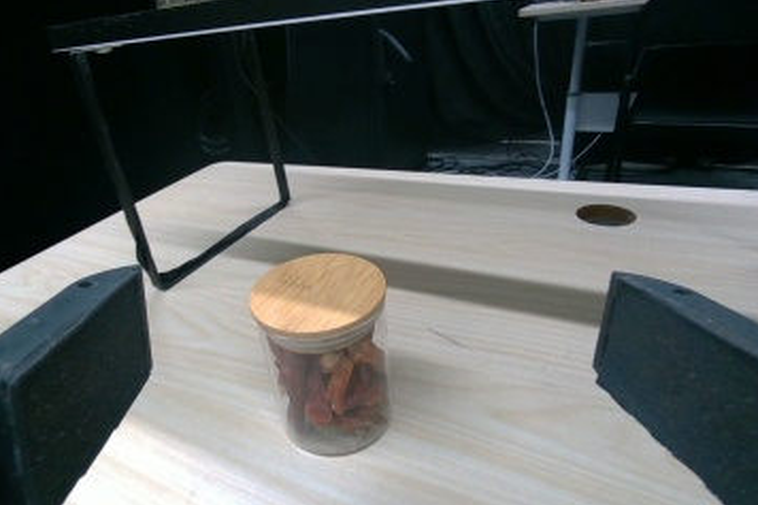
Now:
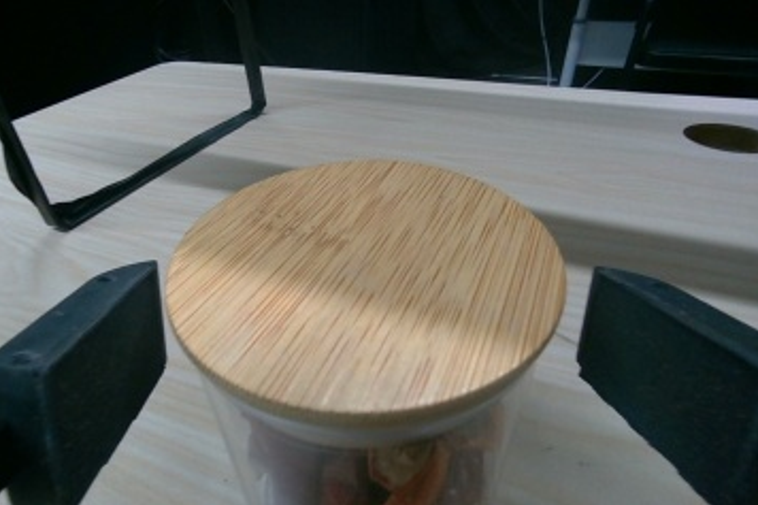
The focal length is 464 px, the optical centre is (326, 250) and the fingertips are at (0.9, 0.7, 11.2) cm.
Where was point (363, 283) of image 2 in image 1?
[316, 300]
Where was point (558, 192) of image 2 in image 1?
[476, 257]
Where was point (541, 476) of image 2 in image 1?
[424, 403]
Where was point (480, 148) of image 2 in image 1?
[434, 227]
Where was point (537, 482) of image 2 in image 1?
[422, 406]
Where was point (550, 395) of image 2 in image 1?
[438, 368]
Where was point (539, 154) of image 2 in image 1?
[472, 230]
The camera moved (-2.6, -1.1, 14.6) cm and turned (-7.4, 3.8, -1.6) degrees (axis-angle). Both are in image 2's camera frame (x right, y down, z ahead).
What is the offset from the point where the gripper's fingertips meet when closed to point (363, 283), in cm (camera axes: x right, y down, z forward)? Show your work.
Same point in image 1: (316, 300)
Lens distortion: small
With the camera's turn undone = (316, 300) rotated by (7.4, -3.8, 1.6) degrees = (285, 239)
Disparity in x = 285 - 363 = -78 px
Pixels from centre = 285 - 326 = -41 px
Depth = (focal length × move right - pixels from centre × move ahead) / disparity = (464 × (-2.6) - (-41) × 14.6) / (-78) = (-1206.4 - (-598.6)) / (-78) = -607.8 / (-78) = 7.8 cm
Right of the camera = (x - centre x) × depth / focal length = (363 - 326) × 7.8 / 464 = 0.6 cm
Down from the camera = (y - centre y) × depth / focal length = (283 - 250) × 7.8 / 464 = 0.6 cm
From the fingertips = (right, down, depth) - fingertips = (0.6, 0.6, 7.8) - (0.9, 0.7, 11.2) = (-0.3, -0.1, -3.4) cm
Between the fingers? maybe
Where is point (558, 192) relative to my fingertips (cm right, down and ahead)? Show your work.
Same point in image 1: (476, 257)
Lens distortion: small
With the camera's turn undone = (476, 257) rotated by (7.4, -3.8, 1.6) degrees = (444, 201)
Disparity in x = 444 - 558 = -114 px
Pixels from centre = 444 - 326 = 118 px
Depth = (focal length × move right - pixels from centre × move ahead) / disparity = (464 × (-2.6) - 118 × 14.6) / (-114) = (-1206.4 - 1722.8) / (-114) = -2929.2 / (-114) = 25.7 cm
Right of the camera = (x - centre x) × depth / focal length = (558 - 326) × 25.7 / 464 = 12.8 cm
Down from the camera = (y - centre y) × depth / focal length = (192 - 250) × 25.7 / 464 = -3.2 cm
From the fingertips = (right, down, depth) - fingertips = (12.8, -3.2, 25.7) - (0.9, 0.7, 11.2) = (11.9, -3.9, 14.5) cm
Between the fingers? no
